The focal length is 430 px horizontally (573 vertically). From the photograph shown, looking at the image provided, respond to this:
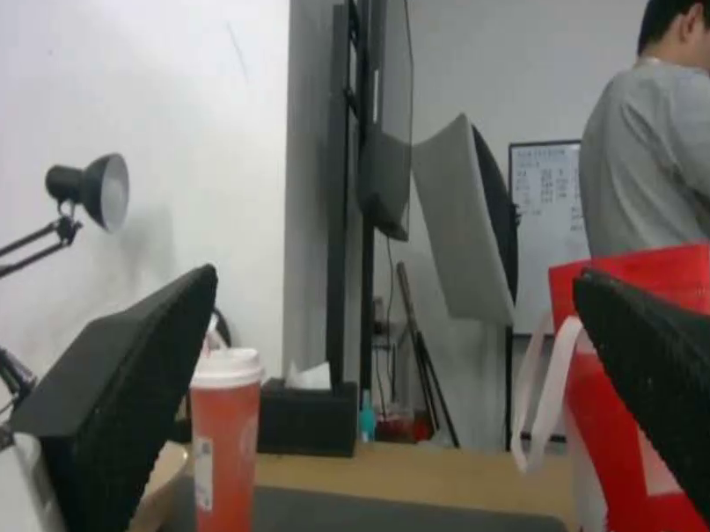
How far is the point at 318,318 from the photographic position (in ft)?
3.887

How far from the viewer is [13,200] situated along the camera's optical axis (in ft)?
3.597

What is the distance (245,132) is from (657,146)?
3.130 feet

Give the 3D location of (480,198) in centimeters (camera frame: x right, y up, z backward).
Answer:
(50.0, 20.2, -170.5)

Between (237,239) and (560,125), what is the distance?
2569 mm

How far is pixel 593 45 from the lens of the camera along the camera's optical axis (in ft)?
9.244

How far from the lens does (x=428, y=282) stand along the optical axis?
3.013 meters

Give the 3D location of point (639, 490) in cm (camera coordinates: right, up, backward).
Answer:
(22.7, -13.5, -33.5)

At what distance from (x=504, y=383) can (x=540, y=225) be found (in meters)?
0.845

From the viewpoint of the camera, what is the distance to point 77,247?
3.494ft

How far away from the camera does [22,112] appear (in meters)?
1.100

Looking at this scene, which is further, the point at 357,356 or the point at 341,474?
the point at 357,356

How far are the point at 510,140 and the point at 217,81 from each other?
2.375 meters

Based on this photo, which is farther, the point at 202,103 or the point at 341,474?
the point at 202,103

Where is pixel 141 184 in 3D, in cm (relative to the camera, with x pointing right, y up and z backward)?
(-51.7, 14.8, -103.7)

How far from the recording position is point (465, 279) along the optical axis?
1.950 m

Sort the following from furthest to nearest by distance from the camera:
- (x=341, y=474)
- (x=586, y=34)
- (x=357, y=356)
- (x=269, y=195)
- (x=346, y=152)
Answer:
(x=586, y=34), (x=357, y=356), (x=346, y=152), (x=269, y=195), (x=341, y=474)

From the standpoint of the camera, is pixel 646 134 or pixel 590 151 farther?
pixel 590 151

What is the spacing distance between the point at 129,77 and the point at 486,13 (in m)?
2.587

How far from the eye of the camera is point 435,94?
3.020m

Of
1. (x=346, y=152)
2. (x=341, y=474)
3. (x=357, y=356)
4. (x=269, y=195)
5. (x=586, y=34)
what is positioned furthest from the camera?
(x=586, y=34)

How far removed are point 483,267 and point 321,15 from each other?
1.023 meters

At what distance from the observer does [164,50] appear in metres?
1.034
